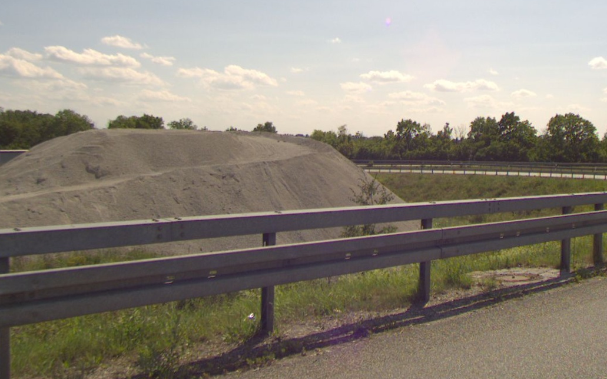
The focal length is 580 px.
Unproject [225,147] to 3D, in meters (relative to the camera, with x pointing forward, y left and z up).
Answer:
(54.59, 7.13, 3.79)

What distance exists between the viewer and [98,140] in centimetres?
4859

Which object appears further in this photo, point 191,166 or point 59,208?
point 191,166

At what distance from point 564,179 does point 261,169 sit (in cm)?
3694

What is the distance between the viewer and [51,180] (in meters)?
43.4

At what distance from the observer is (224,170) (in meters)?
44.3

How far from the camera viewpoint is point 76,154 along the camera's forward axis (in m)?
46.5

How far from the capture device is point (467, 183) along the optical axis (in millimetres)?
75903

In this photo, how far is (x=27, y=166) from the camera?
4535 centimetres

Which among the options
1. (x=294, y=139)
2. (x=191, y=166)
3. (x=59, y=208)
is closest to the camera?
(x=59, y=208)

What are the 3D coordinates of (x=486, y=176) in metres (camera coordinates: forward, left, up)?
(78.28, -24.92, 1.70)

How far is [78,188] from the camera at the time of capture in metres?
41.7

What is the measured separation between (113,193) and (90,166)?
26.6 ft

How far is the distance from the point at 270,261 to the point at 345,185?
42.5ft

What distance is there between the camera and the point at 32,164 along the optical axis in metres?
45.6

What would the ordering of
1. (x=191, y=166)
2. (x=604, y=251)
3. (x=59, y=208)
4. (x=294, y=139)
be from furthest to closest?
(x=294, y=139)
(x=191, y=166)
(x=59, y=208)
(x=604, y=251)

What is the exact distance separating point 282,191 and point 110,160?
44.7 ft

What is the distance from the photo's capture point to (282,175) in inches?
1827

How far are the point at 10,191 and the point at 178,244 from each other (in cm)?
1396

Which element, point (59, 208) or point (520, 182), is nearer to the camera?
point (59, 208)

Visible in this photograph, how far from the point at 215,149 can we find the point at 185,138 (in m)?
2.78

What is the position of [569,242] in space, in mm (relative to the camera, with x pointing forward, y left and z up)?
(8082, -3753, -723)
